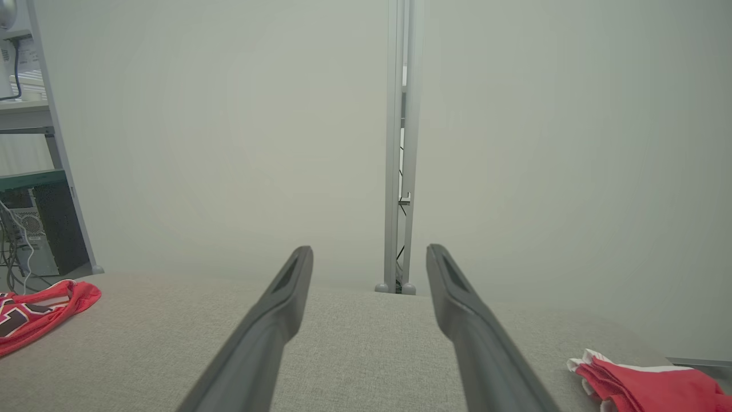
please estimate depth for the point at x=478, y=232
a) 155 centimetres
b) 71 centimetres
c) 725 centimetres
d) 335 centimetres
b)
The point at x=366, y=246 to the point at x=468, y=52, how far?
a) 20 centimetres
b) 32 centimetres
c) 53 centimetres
c)
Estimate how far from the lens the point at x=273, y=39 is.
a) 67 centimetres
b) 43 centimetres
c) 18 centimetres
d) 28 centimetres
a)
